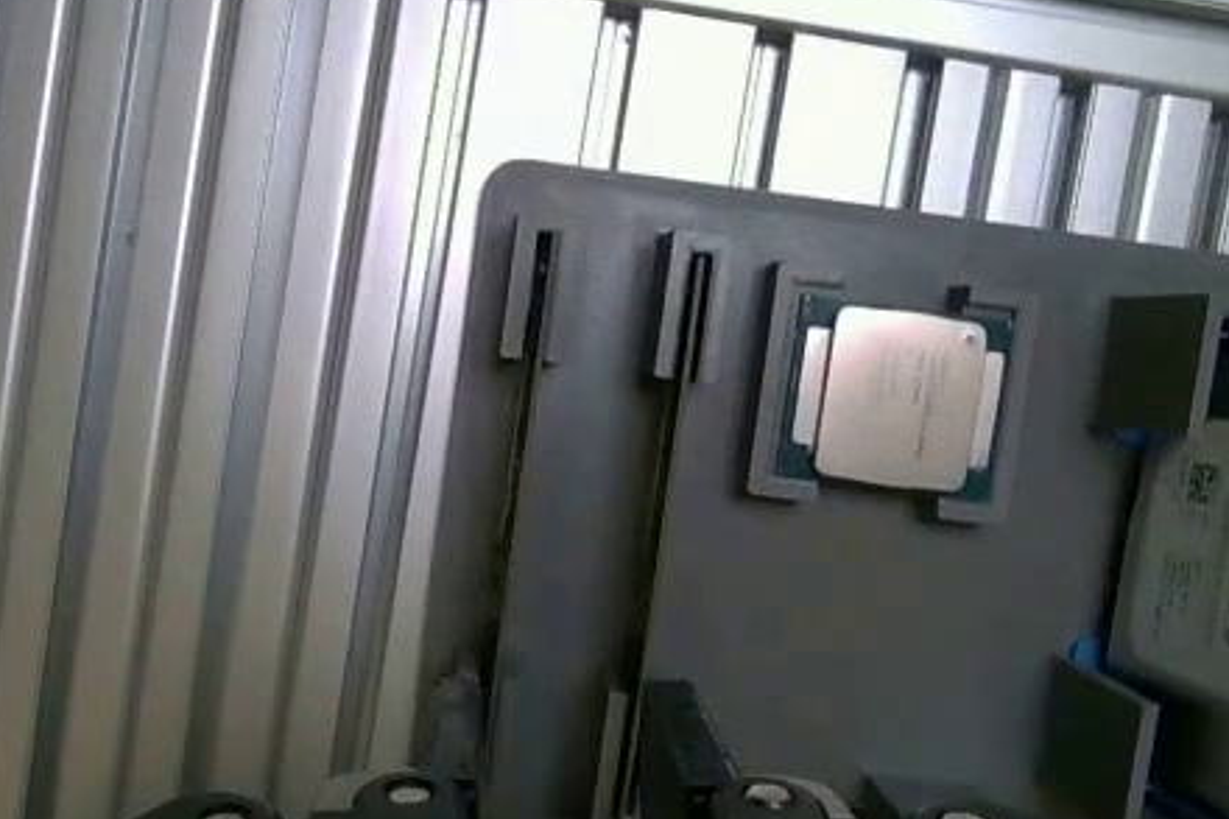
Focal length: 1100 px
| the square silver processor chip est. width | 37 millimetres |
